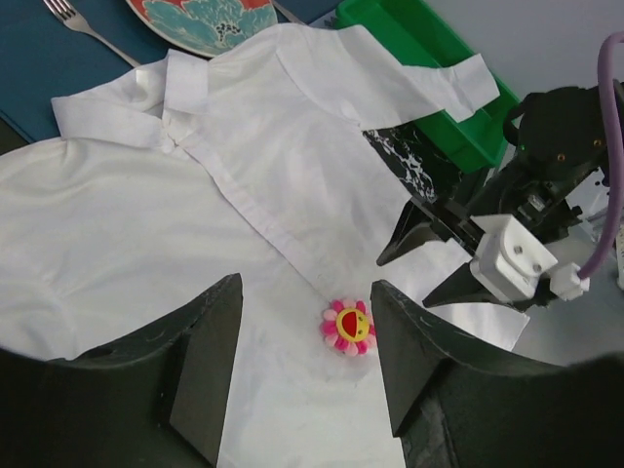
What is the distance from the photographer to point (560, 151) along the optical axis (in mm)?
269

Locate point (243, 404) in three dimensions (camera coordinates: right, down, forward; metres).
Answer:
(-0.067, 0.160, 0.363)

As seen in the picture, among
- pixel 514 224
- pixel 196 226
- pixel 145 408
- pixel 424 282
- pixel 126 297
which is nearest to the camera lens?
pixel 145 408

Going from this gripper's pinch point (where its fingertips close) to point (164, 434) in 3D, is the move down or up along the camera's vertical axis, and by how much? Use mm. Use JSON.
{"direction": "down", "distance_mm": 19}

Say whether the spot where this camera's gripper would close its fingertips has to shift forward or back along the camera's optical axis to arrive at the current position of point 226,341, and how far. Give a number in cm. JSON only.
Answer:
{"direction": "back", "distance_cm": 2.5}

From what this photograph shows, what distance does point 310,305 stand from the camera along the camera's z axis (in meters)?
0.434

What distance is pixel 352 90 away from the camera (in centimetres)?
61.0

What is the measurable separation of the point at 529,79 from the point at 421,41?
22.8 cm

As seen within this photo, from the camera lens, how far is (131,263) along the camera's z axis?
0.360 m

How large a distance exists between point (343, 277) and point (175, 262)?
0.654 ft

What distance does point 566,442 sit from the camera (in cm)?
4.3

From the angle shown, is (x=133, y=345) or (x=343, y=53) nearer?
(x=133, y=345)

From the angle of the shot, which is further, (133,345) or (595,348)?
(595,348)

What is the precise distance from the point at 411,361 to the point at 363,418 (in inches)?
14.14

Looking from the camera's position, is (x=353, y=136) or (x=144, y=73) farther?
(x=353, y=136)

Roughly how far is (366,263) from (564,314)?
1.391 feet

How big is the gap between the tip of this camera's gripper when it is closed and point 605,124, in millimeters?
242

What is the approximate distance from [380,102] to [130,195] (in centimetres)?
43.0

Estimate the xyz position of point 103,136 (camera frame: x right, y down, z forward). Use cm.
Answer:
(-20.9, -10.1, 37.5)

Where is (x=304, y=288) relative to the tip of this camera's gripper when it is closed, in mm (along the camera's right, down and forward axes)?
(-8, 39, 291)

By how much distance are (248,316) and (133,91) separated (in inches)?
11.18

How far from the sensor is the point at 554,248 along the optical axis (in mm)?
738

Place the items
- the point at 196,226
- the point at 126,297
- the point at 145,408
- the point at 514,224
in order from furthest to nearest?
1. the point at 196,226
2. the point at 126,297
3. the point at 514,224
4. the point at 145,408

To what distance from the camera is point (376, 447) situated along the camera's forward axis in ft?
1.330

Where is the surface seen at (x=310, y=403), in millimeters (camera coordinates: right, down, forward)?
(-3, 172, 393)

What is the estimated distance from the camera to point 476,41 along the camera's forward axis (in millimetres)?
750

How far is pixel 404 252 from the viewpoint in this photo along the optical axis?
0.389 m
